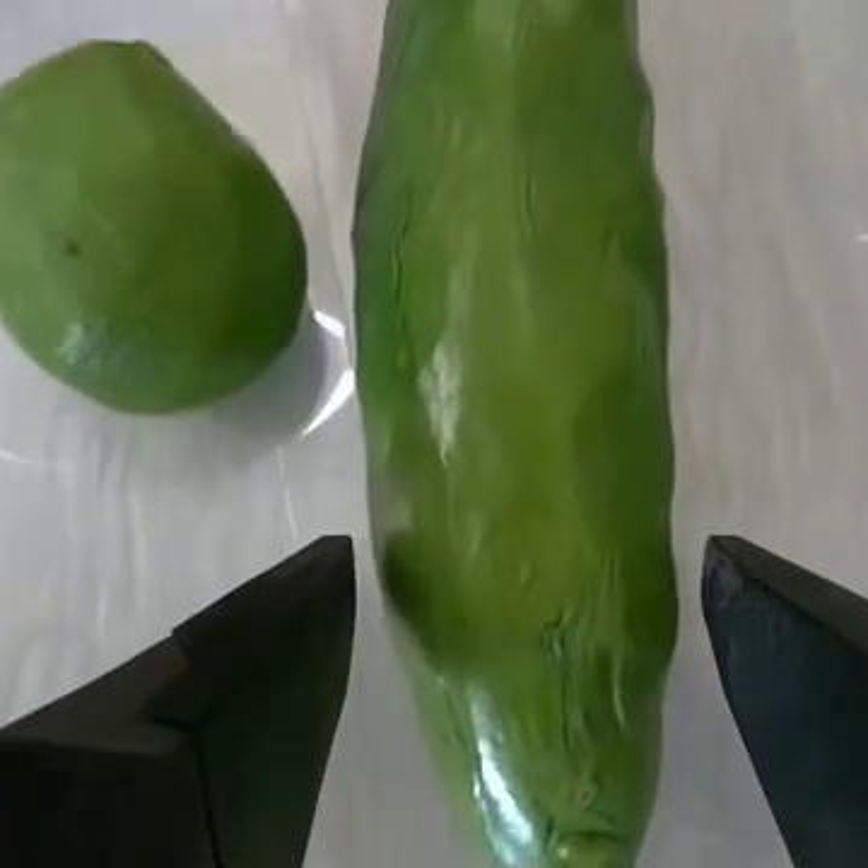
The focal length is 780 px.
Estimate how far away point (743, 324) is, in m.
0.14
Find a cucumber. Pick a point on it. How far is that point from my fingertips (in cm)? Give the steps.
Where the fingertips would meet: at (540, 577), depth ≈ 11.0 cm
Cucumber: at (507, 196), depth ≈ 9.1 cm
Ahead = object depth - fingertip depth = 9.1 - 11.0 = -1.9 cm
Right of the fingertips ≈ -0.6 cm
Down from the fingertips ≈ -4.7 cm
Total distance = √(ahead² + right² + down²) = √((-1.9)² + (-0.6)² + (-4.7)²) = 5.1 cm
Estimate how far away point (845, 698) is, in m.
0.07
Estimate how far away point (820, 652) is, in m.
0.08
